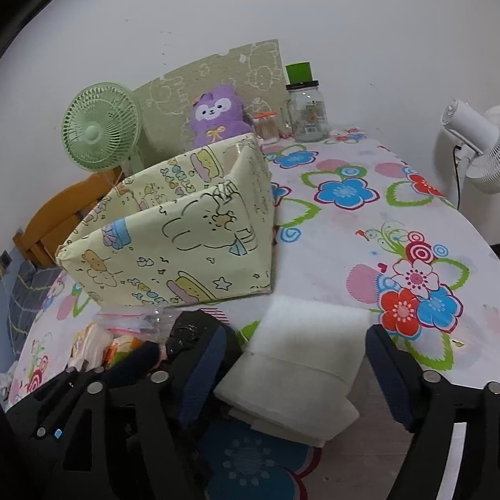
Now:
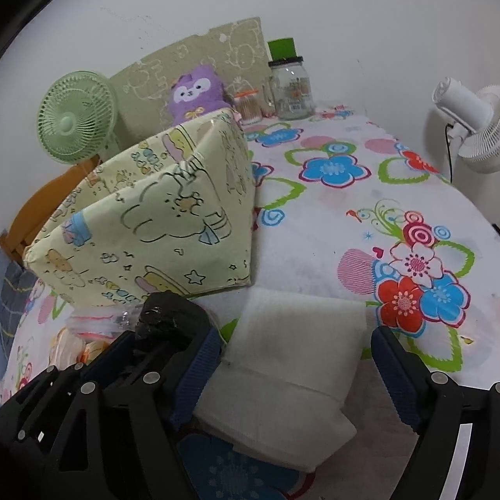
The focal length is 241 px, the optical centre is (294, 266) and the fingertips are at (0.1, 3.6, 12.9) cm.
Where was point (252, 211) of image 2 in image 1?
[272, 229]
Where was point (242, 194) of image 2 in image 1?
[265, 214]
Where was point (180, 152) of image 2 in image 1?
[206, 170]
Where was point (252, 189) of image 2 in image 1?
[272, 209]
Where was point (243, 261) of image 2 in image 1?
[265, 272]
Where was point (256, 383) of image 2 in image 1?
[275, 369]
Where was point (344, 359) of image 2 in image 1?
[350, 355]
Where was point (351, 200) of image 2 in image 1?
[360, 221]
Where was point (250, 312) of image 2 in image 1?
[270, 315]
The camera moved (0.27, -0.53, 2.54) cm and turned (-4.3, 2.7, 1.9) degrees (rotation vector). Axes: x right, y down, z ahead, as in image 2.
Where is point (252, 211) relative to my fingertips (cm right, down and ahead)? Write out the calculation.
Same point in image 1: (272, 229)
Lens distortion: small
Without the rotation = (272, 229) rotated by (4.3, -2.7, -1.9) degrees = (259, 211)
Shift in x = 259 - 252 = 7 px, too small to triangulate
Estimated depth ≈ 20.4 cm
Right of the camera ≈ -3.7 cm
Down from the camera ≈ -4.7 cm
Offset = (right, down, depth) - fingertips = (-3.7, -4.7, 20.4) - (0.1, 3.6, 12.9) = (-3.8, -8.3, 7.5) cm
Is that point where the fingertips would close? no
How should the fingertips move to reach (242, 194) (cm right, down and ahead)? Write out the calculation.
Same point in image 1: (265, 214)
Lens distortion: small
Without the rotation = (265, 214) rotated by (4.3, -2.7, -1.9) degrees = (251, 195)
Shift in x = 251 - 242 = 9 px, too small to triangulate
Estimated depth ≈ 17.3 cm
Right of the camera ≈ -3.9 cm
Down from the camera ≈ -5.4 cm
Offset = (right, down, depth) - fingertips = (-3.9, -5.4, 17.3) - (0.1, 3.6, 12.9) = (-4.0, -9.0, 4.4) cm
Is that point where the fingertips would close? no
